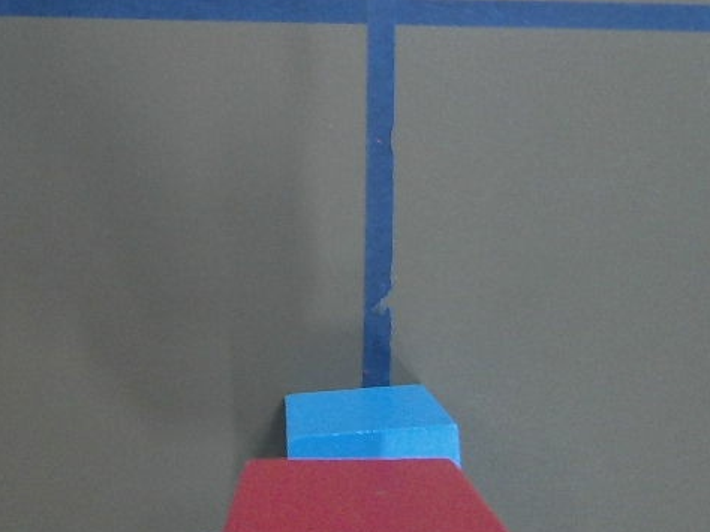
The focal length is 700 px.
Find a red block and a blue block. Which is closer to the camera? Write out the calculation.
Red block: at (366, 508), depth ~ 13.8 cm
Blue block: at (369, 426), depth ~ 20.1 cm
Compare the depths: 13.8 < 20.1
Closer to the camera: red block
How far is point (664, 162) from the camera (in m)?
0.25
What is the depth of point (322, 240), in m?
0.24
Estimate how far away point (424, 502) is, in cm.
14.0
